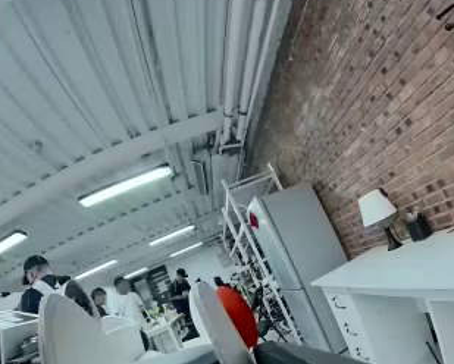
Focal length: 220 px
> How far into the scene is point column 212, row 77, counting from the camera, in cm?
237.0
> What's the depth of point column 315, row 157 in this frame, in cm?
187.8
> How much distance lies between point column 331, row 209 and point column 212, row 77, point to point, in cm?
180.8
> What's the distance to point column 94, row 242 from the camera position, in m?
4.238
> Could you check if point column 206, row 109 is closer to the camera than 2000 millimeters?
no
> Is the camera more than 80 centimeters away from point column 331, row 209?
yes
